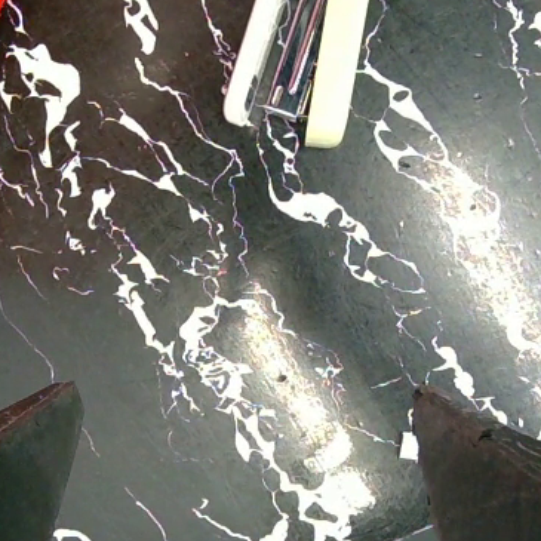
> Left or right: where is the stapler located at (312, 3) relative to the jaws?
Right, that's it.
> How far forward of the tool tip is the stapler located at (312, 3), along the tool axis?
Estimated 17.0 centimetres.
